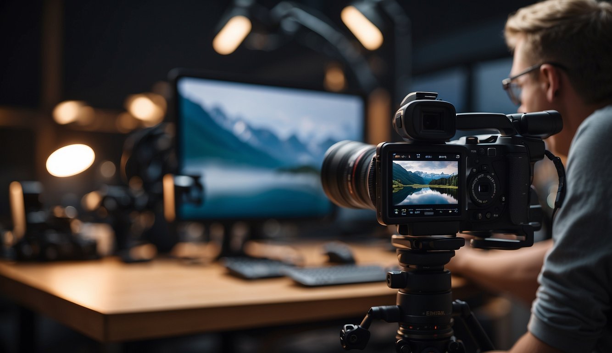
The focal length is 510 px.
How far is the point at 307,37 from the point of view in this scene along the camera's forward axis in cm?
238

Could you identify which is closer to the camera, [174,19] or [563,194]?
[563,194]

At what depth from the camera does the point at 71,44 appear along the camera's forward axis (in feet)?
14.7

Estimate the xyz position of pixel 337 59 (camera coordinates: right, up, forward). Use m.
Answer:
(0.15, 0.56, 2.46)

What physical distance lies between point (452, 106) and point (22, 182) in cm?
133

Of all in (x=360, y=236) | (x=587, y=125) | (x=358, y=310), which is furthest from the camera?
(x=360, y=236)

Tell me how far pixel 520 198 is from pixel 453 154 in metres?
0.14

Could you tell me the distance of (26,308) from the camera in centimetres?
147

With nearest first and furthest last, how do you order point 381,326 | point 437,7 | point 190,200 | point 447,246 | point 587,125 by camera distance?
point 447,246 < point 587,125 < point 190,200 < point 381,326 < point 437,7

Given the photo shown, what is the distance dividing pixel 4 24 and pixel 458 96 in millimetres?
3697

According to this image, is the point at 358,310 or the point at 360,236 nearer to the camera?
the point at 358,310

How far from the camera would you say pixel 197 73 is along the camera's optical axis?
140 cm

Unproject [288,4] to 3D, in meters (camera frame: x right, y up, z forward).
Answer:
(-0.07, 0.69, 2.04)

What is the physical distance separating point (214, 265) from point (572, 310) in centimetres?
92

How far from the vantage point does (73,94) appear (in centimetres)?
461

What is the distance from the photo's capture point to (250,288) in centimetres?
106

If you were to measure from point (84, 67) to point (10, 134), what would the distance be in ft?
3.22

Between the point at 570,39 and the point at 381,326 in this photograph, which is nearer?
the point at 570,39

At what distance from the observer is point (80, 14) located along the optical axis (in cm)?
449

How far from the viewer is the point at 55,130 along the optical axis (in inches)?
164

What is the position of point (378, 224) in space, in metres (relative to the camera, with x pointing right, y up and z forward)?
(0.28, -0.18, 1.94)

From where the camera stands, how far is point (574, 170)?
854 mm

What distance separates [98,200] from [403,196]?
115 cm
